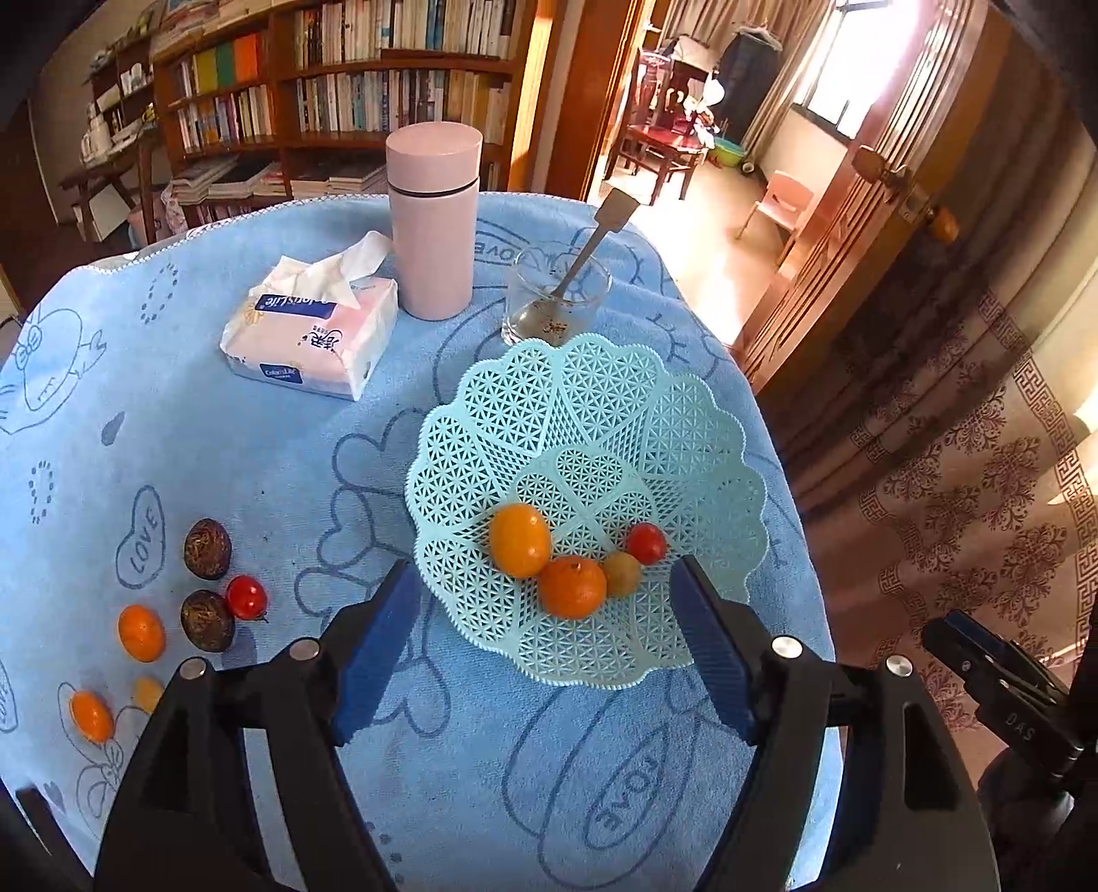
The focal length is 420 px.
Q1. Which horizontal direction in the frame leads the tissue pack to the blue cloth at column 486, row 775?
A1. right

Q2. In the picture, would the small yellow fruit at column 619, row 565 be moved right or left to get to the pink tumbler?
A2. left

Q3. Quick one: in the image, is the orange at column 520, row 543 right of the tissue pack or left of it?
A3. right

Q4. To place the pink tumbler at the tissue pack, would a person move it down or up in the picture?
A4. down

